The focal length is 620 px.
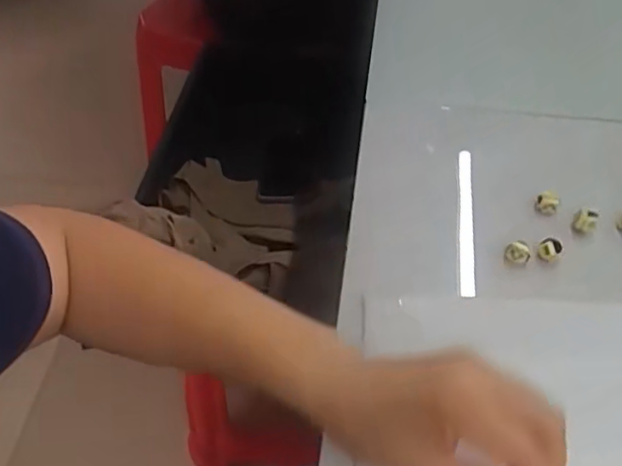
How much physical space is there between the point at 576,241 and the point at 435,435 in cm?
23.6

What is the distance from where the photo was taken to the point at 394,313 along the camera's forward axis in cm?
42.0

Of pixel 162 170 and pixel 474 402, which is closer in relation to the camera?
pixel 474 402

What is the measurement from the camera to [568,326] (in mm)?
402

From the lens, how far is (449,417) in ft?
0.92

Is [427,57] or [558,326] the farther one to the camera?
[427,57]

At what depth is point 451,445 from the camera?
284 mm

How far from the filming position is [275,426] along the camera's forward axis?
1020 mm

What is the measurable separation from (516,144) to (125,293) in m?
0.32

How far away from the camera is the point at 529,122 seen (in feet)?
1.71

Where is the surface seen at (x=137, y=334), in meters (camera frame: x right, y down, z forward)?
(-0.103, 0.060, 0.367)

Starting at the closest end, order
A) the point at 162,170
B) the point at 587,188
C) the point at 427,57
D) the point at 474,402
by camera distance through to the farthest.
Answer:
1. the point at 474,402
2. the point at 587,188
3. the point at 162,170
4. the point at 427,57

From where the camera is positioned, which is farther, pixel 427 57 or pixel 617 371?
pixel 427 57

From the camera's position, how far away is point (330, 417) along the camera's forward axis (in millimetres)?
306

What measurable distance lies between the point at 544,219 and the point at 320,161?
2.435 ft

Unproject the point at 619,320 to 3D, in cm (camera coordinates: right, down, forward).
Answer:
(20.2, 5.7, 40.8)

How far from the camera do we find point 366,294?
0.42m

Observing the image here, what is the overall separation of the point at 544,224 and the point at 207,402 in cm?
69.9

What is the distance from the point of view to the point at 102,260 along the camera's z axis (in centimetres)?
36.7

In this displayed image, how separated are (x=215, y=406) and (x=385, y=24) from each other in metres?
0.64

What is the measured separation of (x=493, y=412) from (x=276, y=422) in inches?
31.11

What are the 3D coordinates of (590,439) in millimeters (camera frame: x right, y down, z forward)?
(156, 115, 346)

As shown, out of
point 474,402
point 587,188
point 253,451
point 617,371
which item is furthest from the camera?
point 253,451
